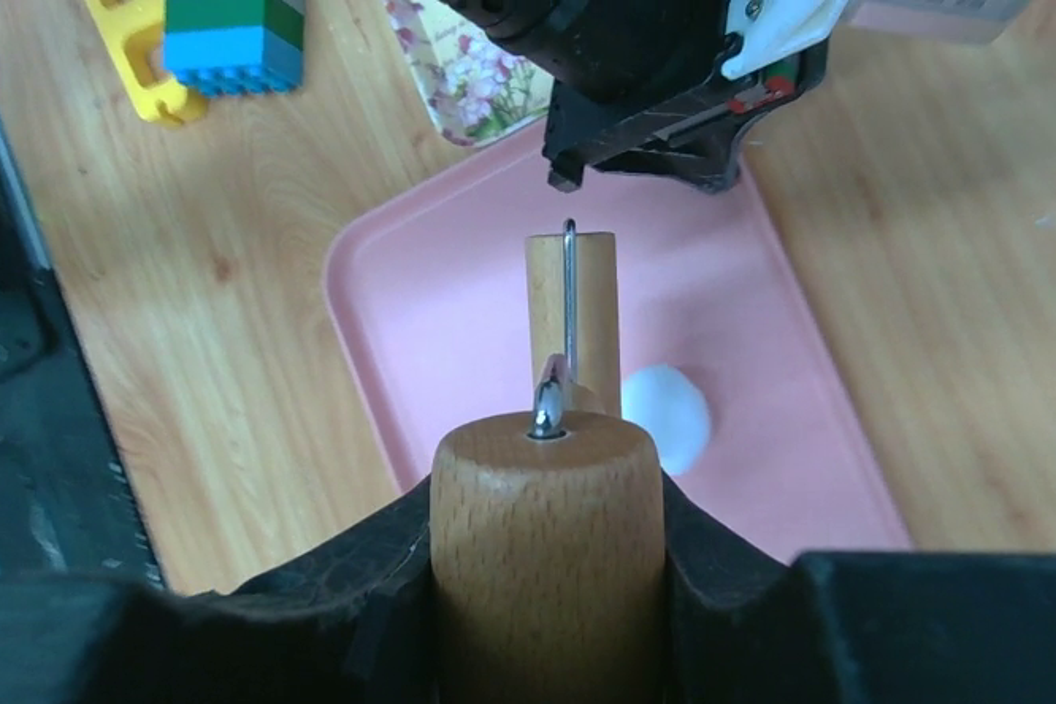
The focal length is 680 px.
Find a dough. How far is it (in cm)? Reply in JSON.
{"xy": [663, 403], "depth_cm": 30.2}
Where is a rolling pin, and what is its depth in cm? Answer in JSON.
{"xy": [547, 519], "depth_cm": 7.9}
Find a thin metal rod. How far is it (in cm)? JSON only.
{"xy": [570, 273], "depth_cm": 21.5}
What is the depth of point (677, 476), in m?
0.326
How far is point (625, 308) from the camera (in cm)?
33.1
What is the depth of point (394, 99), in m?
0.362
